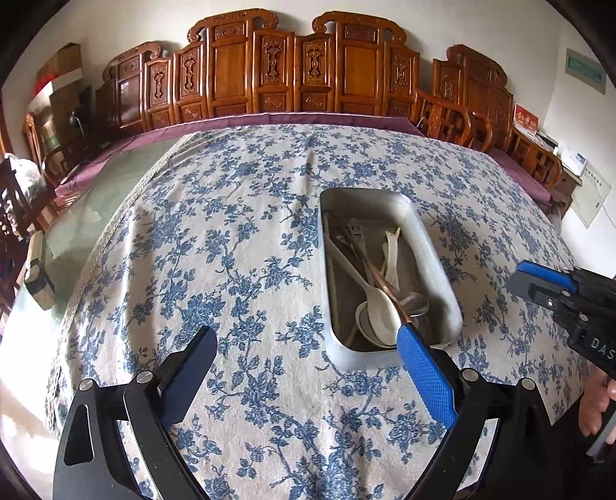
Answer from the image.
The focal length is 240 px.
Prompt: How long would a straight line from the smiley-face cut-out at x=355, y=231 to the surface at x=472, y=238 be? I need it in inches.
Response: 8.8 in

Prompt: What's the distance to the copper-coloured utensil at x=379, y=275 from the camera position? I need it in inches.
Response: About 9.0 in from the camera.

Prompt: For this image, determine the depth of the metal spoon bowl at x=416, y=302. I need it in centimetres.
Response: Depth: 21.0 cm.

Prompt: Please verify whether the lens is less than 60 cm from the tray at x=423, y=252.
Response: yes

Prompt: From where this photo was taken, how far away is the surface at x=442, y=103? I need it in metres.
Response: Maybe 0.767 m.

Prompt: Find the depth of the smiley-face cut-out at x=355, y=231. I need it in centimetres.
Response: The depth is 28.0 cm.

